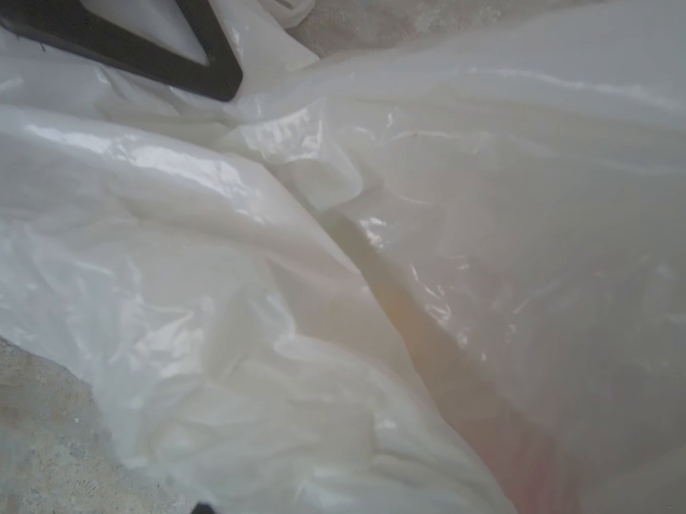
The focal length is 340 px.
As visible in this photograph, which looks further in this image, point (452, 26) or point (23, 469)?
point (452, 26)

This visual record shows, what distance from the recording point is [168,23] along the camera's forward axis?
0.377 ft

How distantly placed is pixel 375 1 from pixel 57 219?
0.938ft

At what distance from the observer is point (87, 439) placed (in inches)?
7.58

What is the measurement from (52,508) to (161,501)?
6.5 cm

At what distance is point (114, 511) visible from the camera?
0.182 meters

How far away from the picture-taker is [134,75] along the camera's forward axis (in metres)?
0.117

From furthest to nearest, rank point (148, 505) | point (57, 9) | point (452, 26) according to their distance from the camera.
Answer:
point (452, 26) → point (148, 505) → point (57, 9)

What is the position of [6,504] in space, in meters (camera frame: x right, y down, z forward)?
(-0.196, 0.134, 0.185)

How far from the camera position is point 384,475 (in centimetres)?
7.9

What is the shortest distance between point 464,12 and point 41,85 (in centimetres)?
28.2

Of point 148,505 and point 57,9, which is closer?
point 57,9

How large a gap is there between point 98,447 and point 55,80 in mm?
188

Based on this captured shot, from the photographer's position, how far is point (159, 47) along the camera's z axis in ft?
0.366

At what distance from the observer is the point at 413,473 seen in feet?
0.273

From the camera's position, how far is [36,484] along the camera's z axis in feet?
0.615

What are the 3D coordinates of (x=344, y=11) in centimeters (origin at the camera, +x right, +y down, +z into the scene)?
(0.0, -18.4, 27.3)

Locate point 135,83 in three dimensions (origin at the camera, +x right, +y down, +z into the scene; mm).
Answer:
(-75, -58, 118)

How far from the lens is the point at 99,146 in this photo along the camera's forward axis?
0.299ft

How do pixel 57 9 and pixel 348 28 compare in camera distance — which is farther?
pixel 348 28

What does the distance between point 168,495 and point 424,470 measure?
0.172m

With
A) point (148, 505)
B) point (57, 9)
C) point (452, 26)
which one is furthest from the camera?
point (452, 26)

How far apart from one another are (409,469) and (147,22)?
0.147 meters
